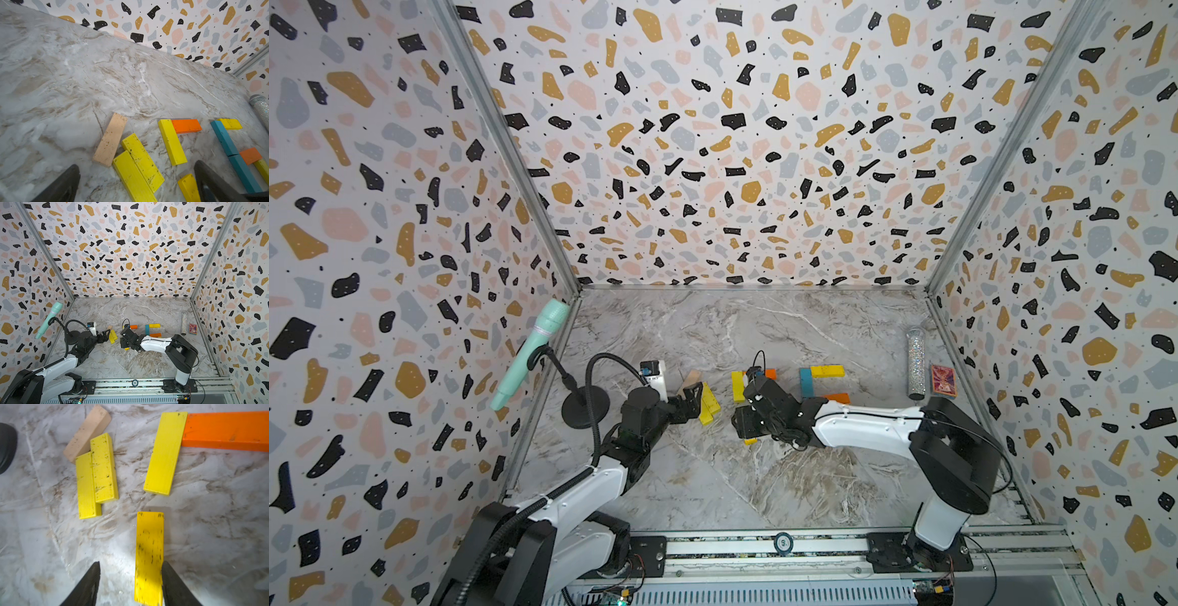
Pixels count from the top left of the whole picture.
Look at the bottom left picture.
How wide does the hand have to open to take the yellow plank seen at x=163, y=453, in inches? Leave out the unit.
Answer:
1
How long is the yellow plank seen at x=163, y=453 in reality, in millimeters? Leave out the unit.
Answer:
90
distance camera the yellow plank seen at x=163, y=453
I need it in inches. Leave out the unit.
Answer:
5
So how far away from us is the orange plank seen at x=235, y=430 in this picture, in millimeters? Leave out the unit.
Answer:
111
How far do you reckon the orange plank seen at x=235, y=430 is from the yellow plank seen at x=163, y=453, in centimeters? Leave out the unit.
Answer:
7
